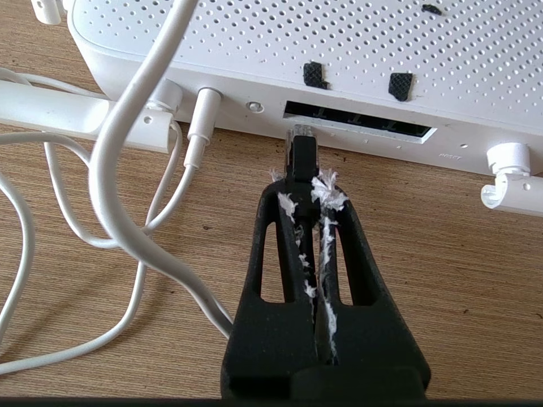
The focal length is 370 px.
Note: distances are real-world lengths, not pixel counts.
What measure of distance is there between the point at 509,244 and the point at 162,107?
0.151 metres

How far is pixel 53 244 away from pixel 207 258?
0.189 ft

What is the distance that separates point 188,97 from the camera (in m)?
0.141

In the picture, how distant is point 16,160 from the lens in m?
0.146

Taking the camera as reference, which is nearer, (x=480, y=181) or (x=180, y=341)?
(x=180, y=341)

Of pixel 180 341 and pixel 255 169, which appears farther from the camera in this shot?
pixel 255 169

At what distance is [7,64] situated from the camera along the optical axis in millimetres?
161

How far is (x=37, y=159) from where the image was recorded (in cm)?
14.7

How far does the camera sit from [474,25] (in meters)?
0.142

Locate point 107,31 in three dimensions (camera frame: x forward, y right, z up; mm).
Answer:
(128, -57, 60)

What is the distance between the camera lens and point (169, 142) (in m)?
0.132

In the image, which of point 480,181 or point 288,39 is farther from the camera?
point 480,181

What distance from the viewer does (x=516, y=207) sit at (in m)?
0.133

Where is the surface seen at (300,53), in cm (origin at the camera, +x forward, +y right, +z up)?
(13.1, 1.0, 5.3)

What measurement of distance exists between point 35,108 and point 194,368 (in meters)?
0.105

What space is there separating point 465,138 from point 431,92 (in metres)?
0.024

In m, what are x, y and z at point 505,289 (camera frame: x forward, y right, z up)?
(0.147, 0.095, -0.035)

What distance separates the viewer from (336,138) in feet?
0.501

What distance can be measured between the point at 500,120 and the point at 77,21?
154 millimetres

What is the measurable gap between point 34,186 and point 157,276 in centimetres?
6.1

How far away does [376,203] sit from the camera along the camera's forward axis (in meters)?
0.156
